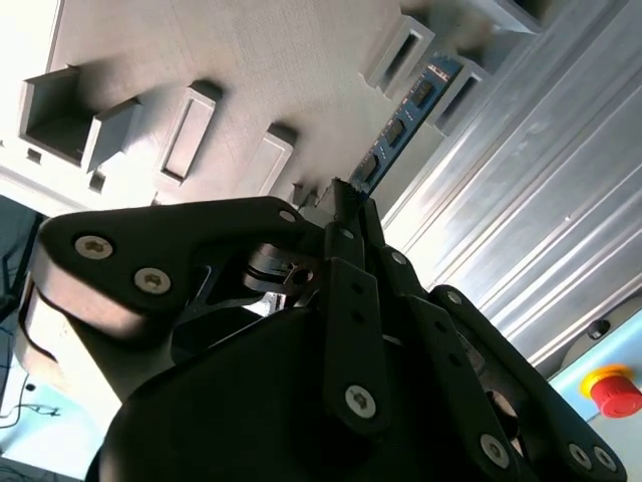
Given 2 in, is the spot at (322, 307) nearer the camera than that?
No
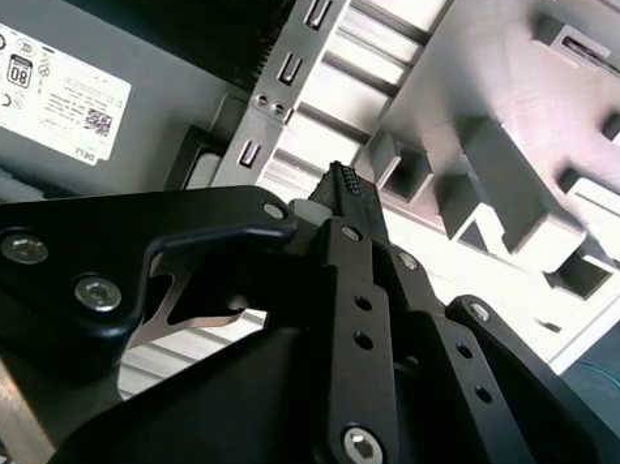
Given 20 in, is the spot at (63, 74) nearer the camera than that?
Yes
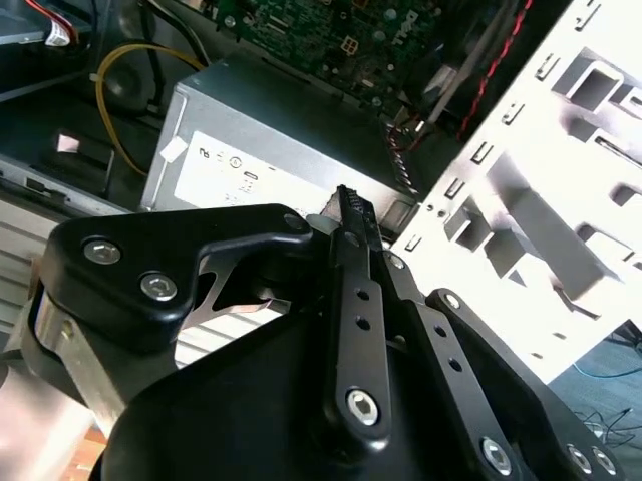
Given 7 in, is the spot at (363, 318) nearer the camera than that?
Yes
